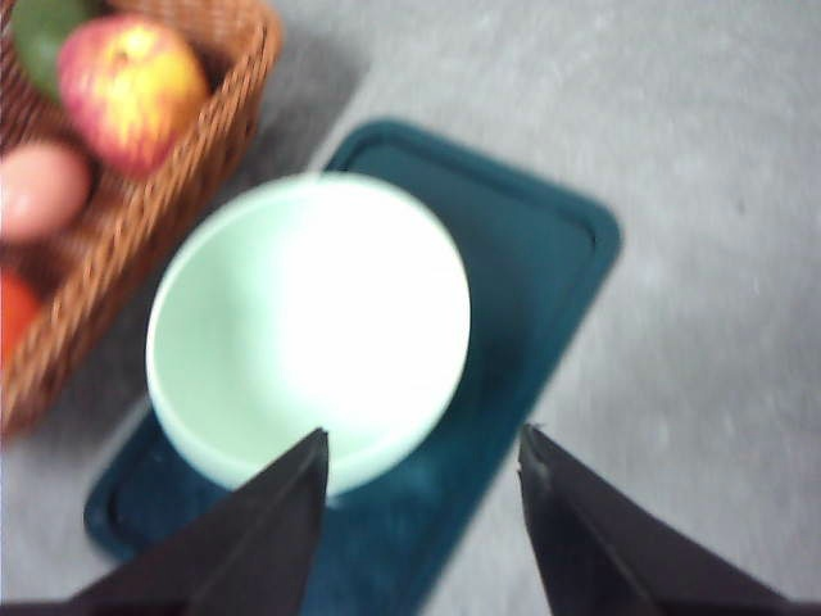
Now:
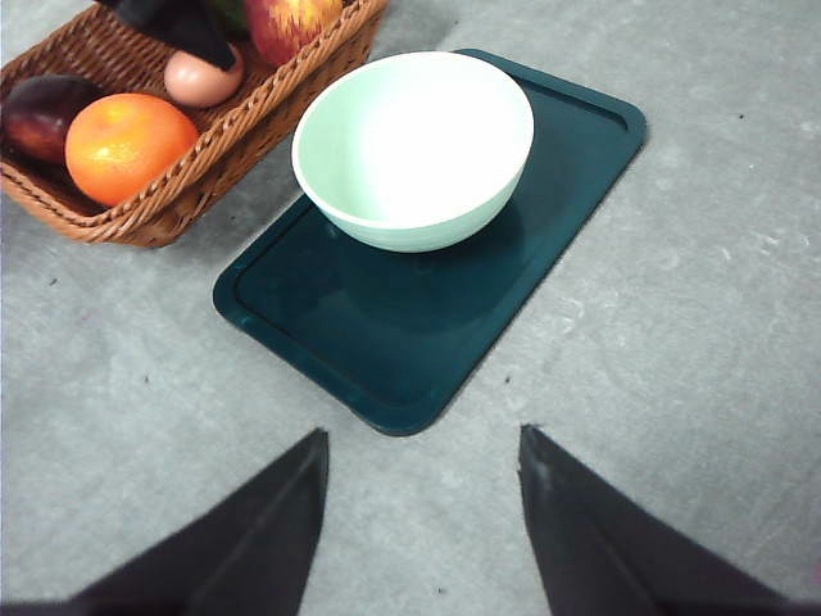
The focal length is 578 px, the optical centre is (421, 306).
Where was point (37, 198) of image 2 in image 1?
out of view
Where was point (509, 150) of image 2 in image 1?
[442, 322]
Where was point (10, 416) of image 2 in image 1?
out of view
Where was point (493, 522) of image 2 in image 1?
out of view
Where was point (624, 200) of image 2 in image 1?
[596, 343]
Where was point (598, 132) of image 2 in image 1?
[558, 243]
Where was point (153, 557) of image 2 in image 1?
on the gripper
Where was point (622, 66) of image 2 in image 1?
[585, 131]
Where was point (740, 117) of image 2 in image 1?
[740, 208]
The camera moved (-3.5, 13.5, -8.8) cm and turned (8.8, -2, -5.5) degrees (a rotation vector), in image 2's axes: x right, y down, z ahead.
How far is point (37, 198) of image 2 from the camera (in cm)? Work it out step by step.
In image 1: out of view, so can't triangulate
Estimated depth ≈ 33.1 cm
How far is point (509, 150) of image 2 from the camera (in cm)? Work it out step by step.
In image 1: (442, 322)
Lens distortion: small
Corrected for the turn = (442, 322) rotated by (-8.8, 2, 5.5) degrees = (457, 415)
Disparity in y = 415 − 150 = 265 px
Pixels from centre = 415 − 306 = 109 px
Depth = (focal length × move down − pixels from centre × move ahead) / disparity = (578 × 13.5 − 109 × (-8.8)) / 265 = (7803 − (-959.2)) / 265 = 8762.2 / 265 = 33.1 cm
